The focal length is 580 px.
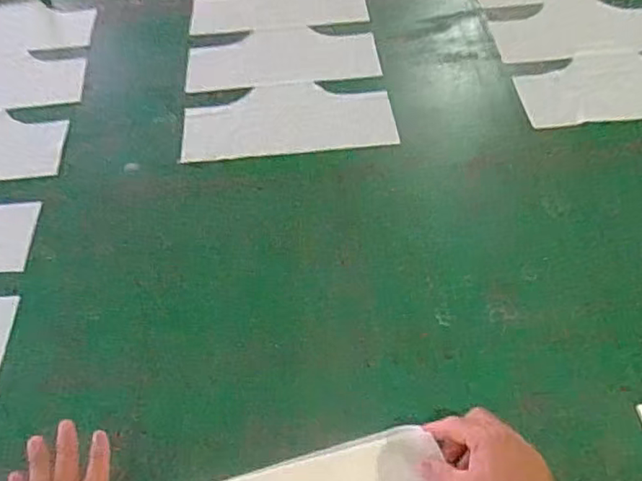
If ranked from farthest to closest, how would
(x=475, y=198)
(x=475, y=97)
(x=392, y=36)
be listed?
(x=392, y=36) > (x=475, y=97) > (x=475, y=198)

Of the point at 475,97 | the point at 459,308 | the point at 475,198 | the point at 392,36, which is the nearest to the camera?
the point at 459,308

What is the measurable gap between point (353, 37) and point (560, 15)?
0.376m

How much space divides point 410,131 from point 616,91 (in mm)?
327

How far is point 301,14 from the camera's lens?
1134 mm

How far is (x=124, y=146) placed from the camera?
89.0cm

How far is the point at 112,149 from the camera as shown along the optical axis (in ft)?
2.925

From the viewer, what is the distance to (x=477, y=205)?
796 millimetres

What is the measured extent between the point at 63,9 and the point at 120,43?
211mm

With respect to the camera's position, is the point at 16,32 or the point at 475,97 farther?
the point at 16,32

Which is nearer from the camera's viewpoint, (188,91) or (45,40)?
(188,91)

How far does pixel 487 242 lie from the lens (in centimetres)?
73.8

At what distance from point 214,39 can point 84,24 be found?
0.292m

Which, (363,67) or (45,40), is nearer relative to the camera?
(363,67)

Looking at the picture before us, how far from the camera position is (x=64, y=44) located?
1.106 m

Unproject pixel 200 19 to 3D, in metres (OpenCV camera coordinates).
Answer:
(-0.235, -0.428, 1.122)

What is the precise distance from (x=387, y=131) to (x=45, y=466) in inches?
25.24

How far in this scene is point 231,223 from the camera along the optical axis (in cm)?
80.3

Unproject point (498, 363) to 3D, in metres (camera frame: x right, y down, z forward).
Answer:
(0.200, 0.139, 0.657)

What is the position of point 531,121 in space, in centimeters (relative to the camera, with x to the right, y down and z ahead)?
(32.4, -18.3, 90.7)

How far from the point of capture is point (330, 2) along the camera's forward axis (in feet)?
3.814

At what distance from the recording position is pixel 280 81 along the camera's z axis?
0.990 metres

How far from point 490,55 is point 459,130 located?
0.191 m
